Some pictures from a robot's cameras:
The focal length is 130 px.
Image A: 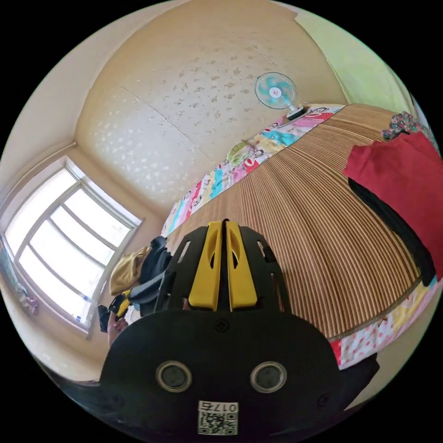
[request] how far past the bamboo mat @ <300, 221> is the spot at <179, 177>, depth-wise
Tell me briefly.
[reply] 159.3 cm more distance.
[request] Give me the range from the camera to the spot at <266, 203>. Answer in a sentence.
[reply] It's roughly 58.2 cm from the lens.
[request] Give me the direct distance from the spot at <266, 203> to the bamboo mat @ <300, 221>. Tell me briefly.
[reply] Roughly 21.6 cm.
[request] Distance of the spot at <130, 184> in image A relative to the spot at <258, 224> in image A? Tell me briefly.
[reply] About 259.9 cm, straight-line.
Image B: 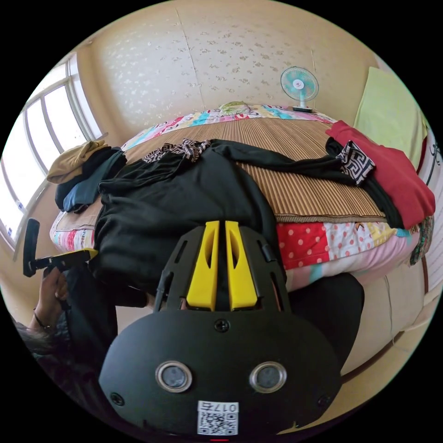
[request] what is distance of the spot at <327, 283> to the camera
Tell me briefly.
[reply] 18.1 cm or so.
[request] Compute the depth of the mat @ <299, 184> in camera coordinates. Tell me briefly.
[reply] Depth: 27.9 cm.
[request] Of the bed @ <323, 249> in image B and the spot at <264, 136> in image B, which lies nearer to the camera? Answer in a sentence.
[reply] The bed @ <323, 249> in image B is the nearer one.
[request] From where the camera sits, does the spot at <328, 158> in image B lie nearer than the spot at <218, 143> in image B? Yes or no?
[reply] Yes.
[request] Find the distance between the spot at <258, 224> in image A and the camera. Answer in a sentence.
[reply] The spot at <258, 224> in image A sits about 53.7 cm away.
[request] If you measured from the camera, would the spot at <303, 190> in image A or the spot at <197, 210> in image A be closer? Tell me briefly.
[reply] Should be the spot at <303, 190> in image A.
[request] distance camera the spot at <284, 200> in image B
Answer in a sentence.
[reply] I'd estimate 25.4 cm.
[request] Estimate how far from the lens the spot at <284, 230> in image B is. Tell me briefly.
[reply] Roughly 22.2 cm.
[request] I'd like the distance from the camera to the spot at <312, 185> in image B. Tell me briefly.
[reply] About 27.4 cm from the camera.
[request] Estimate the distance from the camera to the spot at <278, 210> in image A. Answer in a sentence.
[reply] Its depth is about 50.2 cm.
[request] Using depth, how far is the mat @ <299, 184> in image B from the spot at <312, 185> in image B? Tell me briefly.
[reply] Best guess: 3.8 cm.
